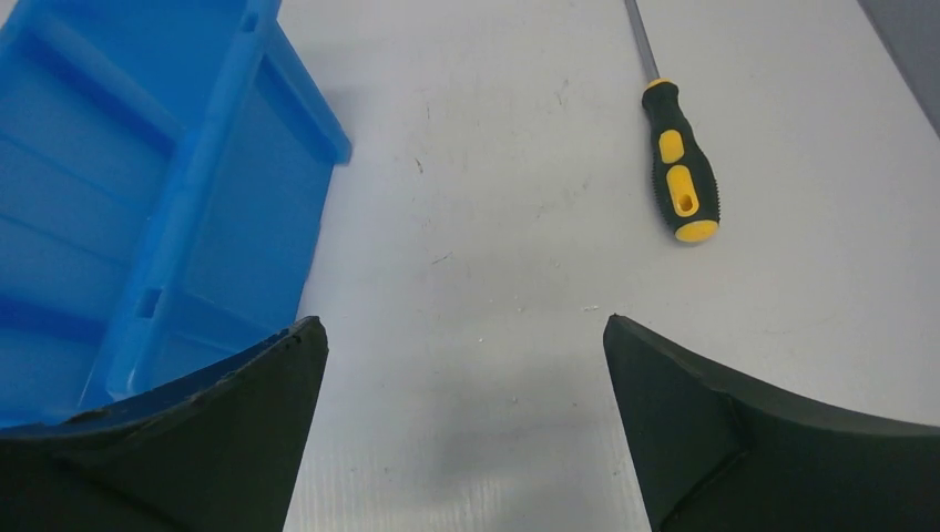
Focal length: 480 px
Can you tell me whether the screwdriver seen at column 683, row 177 is more than 4 inches from the gripper's fingertips in a straight line? Answer yes or no. Answer: yes
To end up at the blue bin seen at column 174, row 143, should the screwdriver seen at column 683, row 177 be nudged left or right? Answer: left
